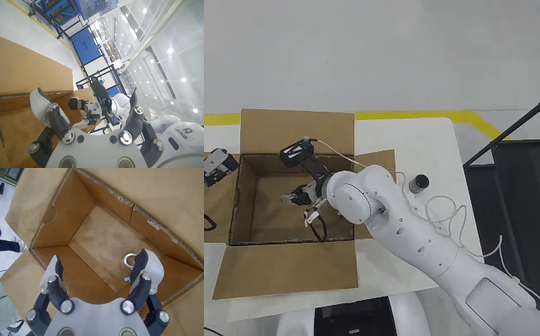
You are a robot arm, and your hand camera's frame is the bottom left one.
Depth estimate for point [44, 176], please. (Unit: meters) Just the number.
0.153
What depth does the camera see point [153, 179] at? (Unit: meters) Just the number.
0.094
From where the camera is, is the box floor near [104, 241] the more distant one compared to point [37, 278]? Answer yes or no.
Yes.
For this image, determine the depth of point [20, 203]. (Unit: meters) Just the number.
0.181
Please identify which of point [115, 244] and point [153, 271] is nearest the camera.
point [153, 271]
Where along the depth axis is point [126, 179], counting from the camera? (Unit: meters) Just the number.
0.107
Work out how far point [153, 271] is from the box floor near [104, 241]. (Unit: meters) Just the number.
0.234
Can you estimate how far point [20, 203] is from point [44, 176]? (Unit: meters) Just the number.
0.097
